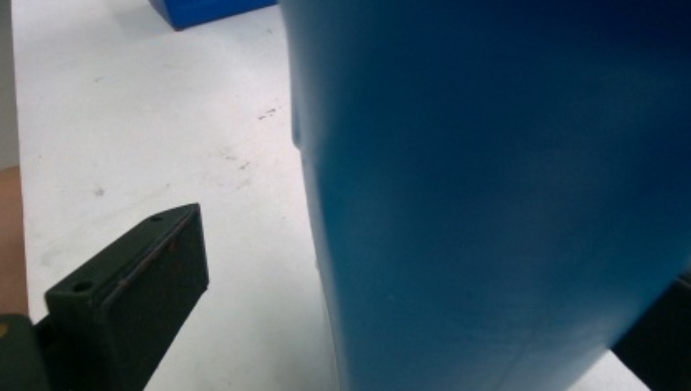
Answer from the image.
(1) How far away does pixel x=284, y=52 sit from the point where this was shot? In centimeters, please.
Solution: Its depth is about 33.6 cm.
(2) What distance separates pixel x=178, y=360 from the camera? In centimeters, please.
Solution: It's roughly 15.3 cm from the lens.
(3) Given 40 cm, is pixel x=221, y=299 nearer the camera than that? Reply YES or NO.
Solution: YES
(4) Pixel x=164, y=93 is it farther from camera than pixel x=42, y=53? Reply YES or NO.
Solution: NO
